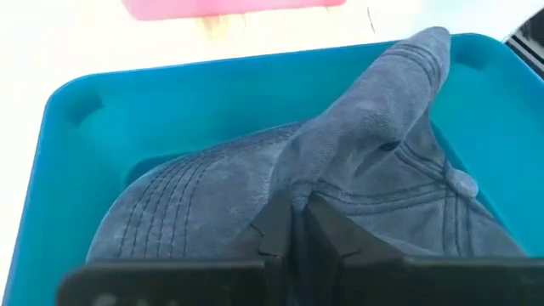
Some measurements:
Calculate the distance from the surface at <64, 95> to the surface at <177, 86>. No need to be exact.
=> 53 mm
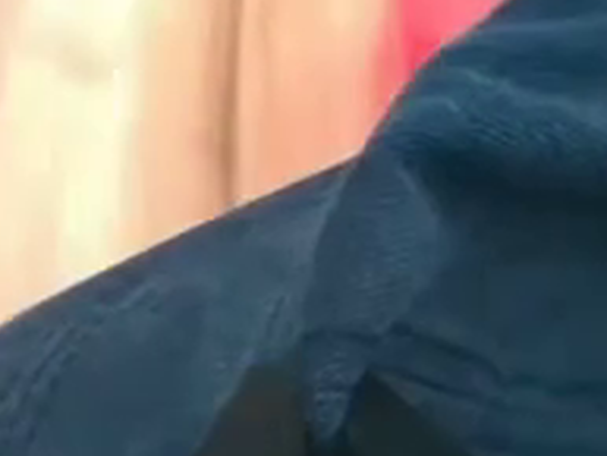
Calculate the distance from the surface at <595, 416> to the surface at <70, 161>. No need to be exact.
=> 278 mm
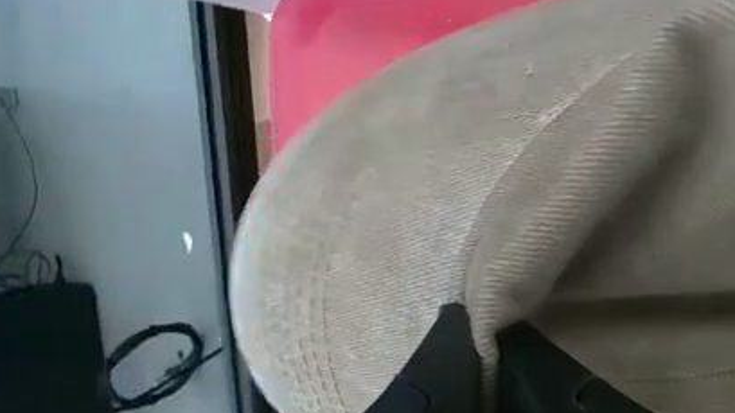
Calculate the distance from the surface at <710, 142> to the surface at <495, 392>. No need to be exact.
=> 58 mm
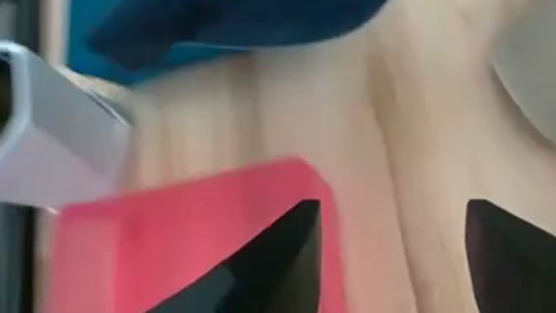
Calculate the distance from the surface at <371, 94> to the surface at <332, 172>. No need to be exact.
=> 81 mm
